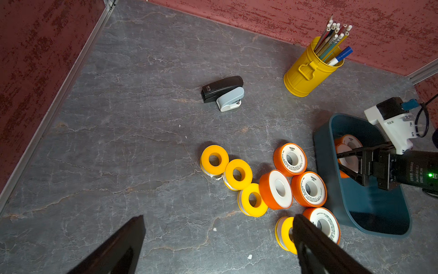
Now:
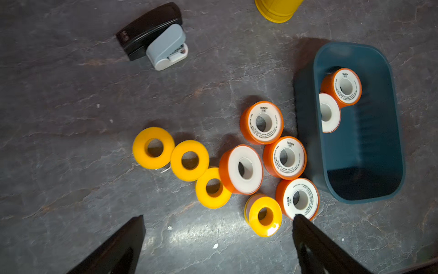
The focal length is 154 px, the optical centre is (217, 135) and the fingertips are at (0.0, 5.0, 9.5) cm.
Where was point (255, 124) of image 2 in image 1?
[286, 158]
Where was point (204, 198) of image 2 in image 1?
[247, 206]
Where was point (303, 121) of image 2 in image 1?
[322, 163]
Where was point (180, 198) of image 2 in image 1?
[225, 205]
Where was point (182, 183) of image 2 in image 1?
[227, 193]
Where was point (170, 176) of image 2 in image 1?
[219, 185]
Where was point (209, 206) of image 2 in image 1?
[250, 213]
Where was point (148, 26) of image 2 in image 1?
[223, 85]
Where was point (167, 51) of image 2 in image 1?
[231, 101]
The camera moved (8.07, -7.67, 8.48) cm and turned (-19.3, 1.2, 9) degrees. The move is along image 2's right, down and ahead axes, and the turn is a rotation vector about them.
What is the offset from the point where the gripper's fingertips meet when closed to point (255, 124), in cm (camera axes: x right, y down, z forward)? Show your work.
Match in image 1: (286, 158)
Lens distortion: small, but non-square pixels can throw off triangulation
Depth by eye ≈ 26.2 cm
Right of the camera = (x - centre x) · depth / focal length = (255 - 217) · 26.2 / 154 = 6.5 cm
Down from the camera = (y - centre y) · depth / focal length = (124 - 135) · 26.2 / 154 = -1.9 cm
Offset = (right, down, depth) - fingertips = (6.5, -1.9, 26.2) - (0.0, 5.0, 9.5) = (6.5, -6.9, 16.7) cm
Would closing now pinch that exact spot? no
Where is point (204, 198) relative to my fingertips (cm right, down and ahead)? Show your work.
Match in image 1: (247, 206)
Lens distortion: small
Corrected for the turn = (247, 206) rotated by (19.3, -1.2, -9) degrees = (247, 145)
Shift in y = 145 - 198 = -53 px
Pixels from centre = 145 - 135 = 10 px
Depth = (focal length · move down - pixels from centre · move ahead) / shift = (154 · (-7.67) - 10 · 8.48) / (-53) = (-1181.18 - 84.8) / (-53) = -1265.98 / (-53) = 23.9 cm
Right of the camera ≈ -2.0 cm
Down from the camera ≈ 9.1 cm
Offset = (right, down, depth) - fingertips = (-2.0, 9.1, 23.9) - (0.0, 5.0, 9.5) = (-2.0, 4.1, 14.4) cm
Would closing now pinch that exact spot? no
